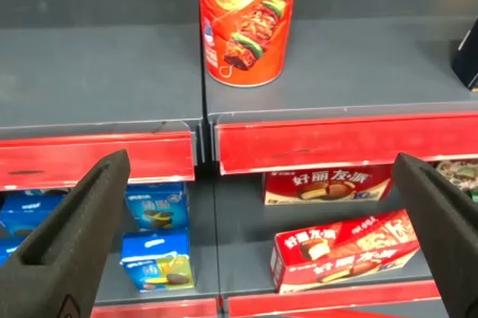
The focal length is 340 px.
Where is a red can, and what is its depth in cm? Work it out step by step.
Position in the image: (243, 32)
Edge pixels: (203, 35), (288, 35)
Apparent span = 288 - 203 = 85 px
True span ≈ 6.9 cm
Depth = focal length * true span / apparent span = 340 * 6.9 / 85 = 27.6 cm
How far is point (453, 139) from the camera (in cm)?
29.4
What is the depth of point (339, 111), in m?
0.288
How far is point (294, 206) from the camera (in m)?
0.728
